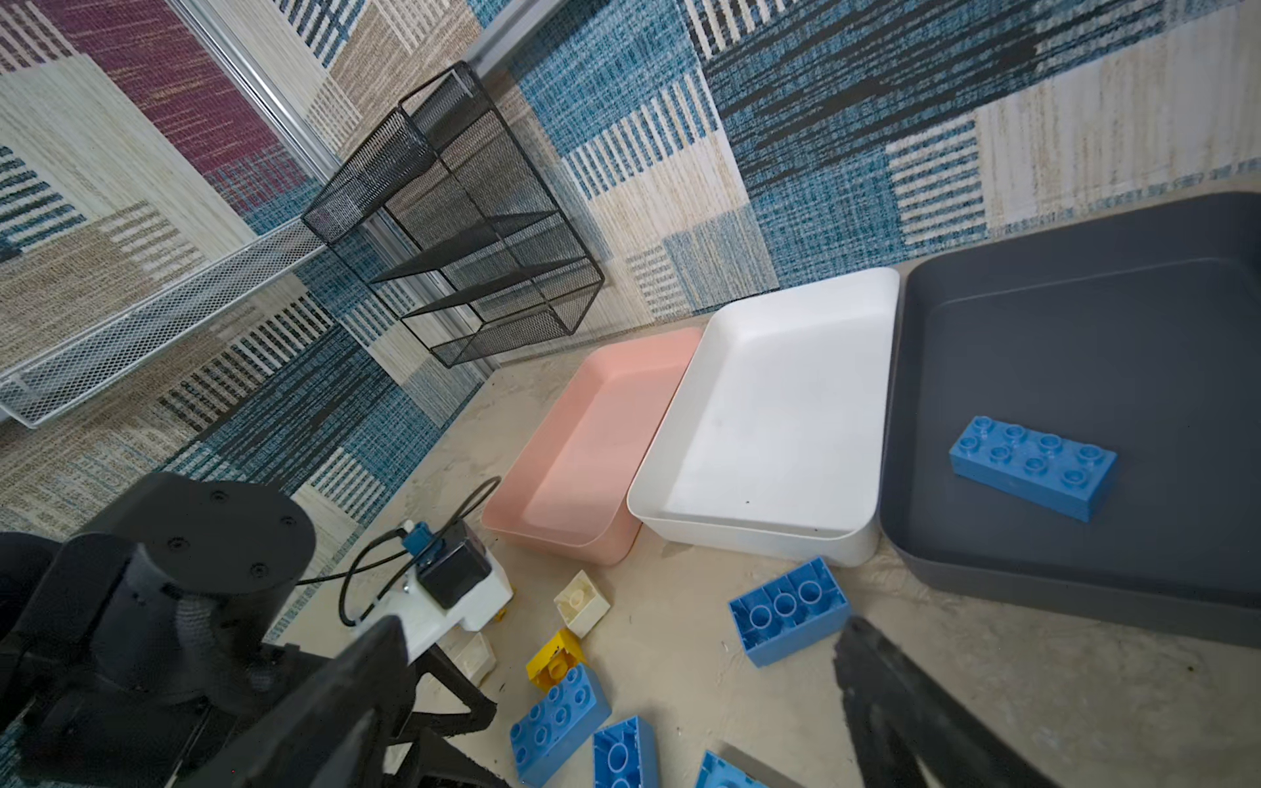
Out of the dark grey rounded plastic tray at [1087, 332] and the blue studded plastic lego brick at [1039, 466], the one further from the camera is the dark grey rounded plastic tray.
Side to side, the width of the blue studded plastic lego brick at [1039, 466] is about 3.5 centimetres.
